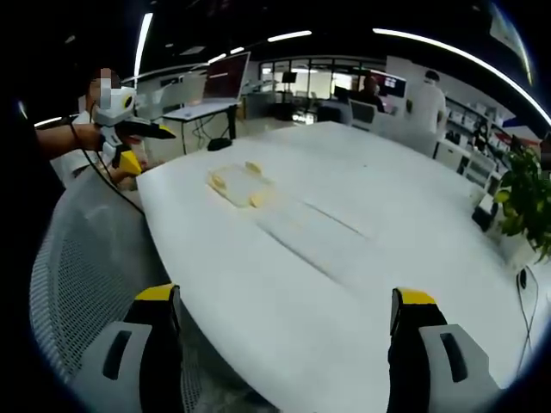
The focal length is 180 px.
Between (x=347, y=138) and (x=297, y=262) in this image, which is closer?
(x=297, y=262)

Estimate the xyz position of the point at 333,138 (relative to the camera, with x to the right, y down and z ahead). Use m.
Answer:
(0.238, -0.331, 0.776)

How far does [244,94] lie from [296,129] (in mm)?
4546

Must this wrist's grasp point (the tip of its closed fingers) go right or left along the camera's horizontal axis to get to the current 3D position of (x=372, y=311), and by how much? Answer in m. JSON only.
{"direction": "right", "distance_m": 0.104}

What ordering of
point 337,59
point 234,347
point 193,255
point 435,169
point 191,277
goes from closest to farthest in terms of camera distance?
point 234,347 < point 191,277 < point 193,255 < point 435,169 < point 337,59

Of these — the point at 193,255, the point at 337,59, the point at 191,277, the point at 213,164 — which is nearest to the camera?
the point at 191,277

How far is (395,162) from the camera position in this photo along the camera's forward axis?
0.60 m

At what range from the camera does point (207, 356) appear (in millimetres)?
143

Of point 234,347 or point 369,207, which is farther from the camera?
point 369,207

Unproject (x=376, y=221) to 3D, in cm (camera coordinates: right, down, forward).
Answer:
(18.5, 2.4, 32.4)

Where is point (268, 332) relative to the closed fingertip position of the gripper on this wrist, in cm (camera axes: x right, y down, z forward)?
(-2.7, 8.4, 4.4)

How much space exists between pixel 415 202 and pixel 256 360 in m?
0.48

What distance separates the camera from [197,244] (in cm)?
26.9

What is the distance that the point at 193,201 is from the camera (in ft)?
1.18

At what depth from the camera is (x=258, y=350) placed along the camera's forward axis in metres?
0.15

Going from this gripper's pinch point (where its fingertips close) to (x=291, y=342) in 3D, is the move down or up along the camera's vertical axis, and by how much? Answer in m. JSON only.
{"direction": "down", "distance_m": 0.092}

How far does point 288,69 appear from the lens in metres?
4.18

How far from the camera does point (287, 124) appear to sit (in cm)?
402.7

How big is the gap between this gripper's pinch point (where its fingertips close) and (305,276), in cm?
11.3

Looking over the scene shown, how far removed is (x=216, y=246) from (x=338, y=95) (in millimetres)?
4900

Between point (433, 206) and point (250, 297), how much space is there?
50.2cm

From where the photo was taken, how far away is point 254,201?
0.36m

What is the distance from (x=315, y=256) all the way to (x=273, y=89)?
5824mm

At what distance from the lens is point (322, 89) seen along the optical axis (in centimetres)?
398.5

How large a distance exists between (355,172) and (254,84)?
564.0cm

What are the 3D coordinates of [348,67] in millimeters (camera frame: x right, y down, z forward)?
(1641, -3537, 3289)

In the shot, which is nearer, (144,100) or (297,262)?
(297,262)
